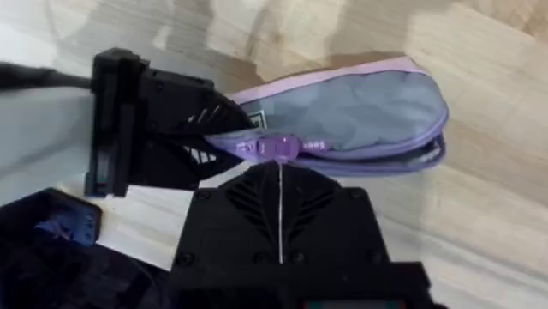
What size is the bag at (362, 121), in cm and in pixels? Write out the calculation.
Actual size ≈ 18.0 cm
Edges: (218, 147), (447, 107)
Size in pixels = √((447 - 218)² + (147 - 107)²) = 232 px
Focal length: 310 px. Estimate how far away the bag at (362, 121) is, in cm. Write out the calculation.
Distance from the camera = focal length · actual size / size in pixels = 310 · 18.0 / 232 = 24.1 cm
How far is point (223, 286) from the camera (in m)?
0.098
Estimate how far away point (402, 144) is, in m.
0.232
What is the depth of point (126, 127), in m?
0.209
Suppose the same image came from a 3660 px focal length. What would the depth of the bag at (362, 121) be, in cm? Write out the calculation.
Distance from the camera = focal length · actual size / size in pixels = 3660 · 18.0 / 232 = 284.0 cm
